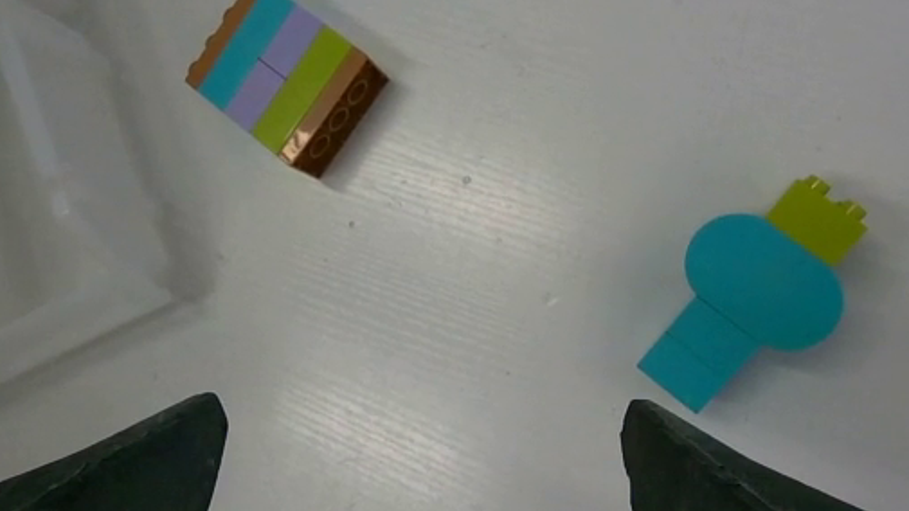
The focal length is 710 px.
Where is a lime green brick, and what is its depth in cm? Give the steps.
Position in the image: (328, 51)
Edge pixels: (264, 143), (339, 35)
Apparent size = √((339 − 264)² + (143 − 35)²) = 131 px
Actual size ≈ 6.2 cm
Distance = focal length × actual size ÷ apparent size = 710 × 6.2 ÷ 131 = 33.6 cm
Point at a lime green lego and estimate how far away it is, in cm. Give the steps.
Position in the image: (828, 227)
Edge pixels: (785, 193), (854, 242)
Apparent size = √((854 − 785)² + (242 − 193)²) = 85 px
Actual size ≈ 3.1 cm
Distance = focal length × actual size ÷ apparent size = 710 × 3.1 ÷ 85 = 25.9 cm
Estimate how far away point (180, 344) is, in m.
0.386
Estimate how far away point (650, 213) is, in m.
0.320
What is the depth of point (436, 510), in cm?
34.7
